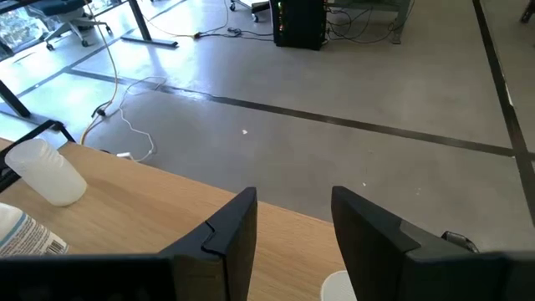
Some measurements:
Along the direction of approach, how far does the white bottle at column 34, row 160 lie ahead of the tips? Roughly is fine.
11 centimeters
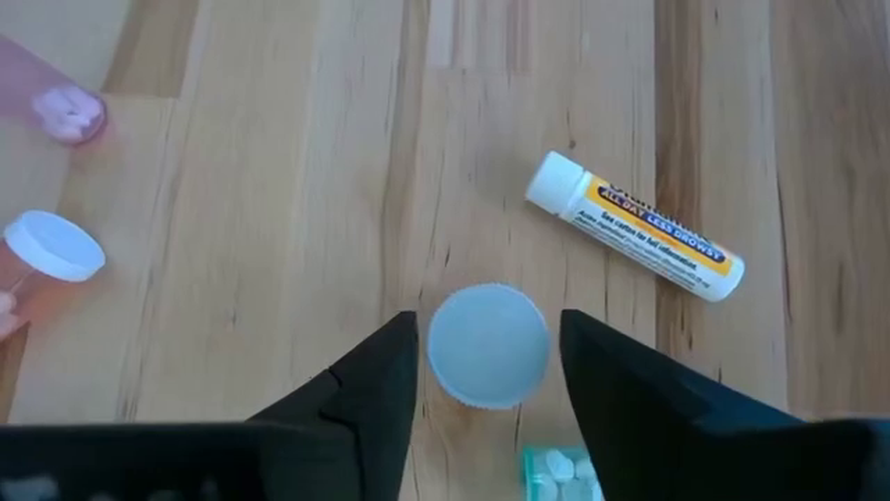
Along the direction of approach, how far does the narrow yellow-labelled tube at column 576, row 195 lie ahead of the tips? Roughly is fine.
5 centimeters
